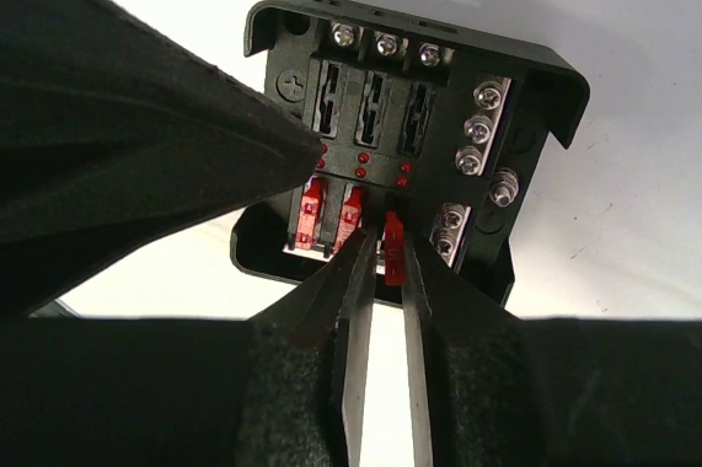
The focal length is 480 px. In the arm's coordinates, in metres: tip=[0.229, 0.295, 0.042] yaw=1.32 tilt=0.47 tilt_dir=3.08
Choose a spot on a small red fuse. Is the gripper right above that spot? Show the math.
Small red fuse: pixel (312, 197)
Spot straight below the gripper: (379, 237)
Offset right in the image ≈ -0.020 m
Offset up in the image ≈ 0.013 m
Image right, in the arm's axes = (cos(yaw), sin(yaw)) = (cos(1.32), sin(1.32)) = (0.248, 0.969)
Image up, in the arm's axes = (-sin(yaw), cos(yaw)) = (-0.969, 0.248)
Move = offset right * image right + offset up * image up = -0.020 * (0.248, 0.969) + 0.013 * (-0.969, 0.248) = (-0.018, -0.016) m
Goal = tip + move = (0.229, 0.295) + (-0.018, -0.016) = (0.211, 0.279) m
Length of the move = sqrt((-0.018)^2 + (-0.016)^2) = 0.024 m
Lined up (within 0.02 m)? 0.024 >= 0.02, so no
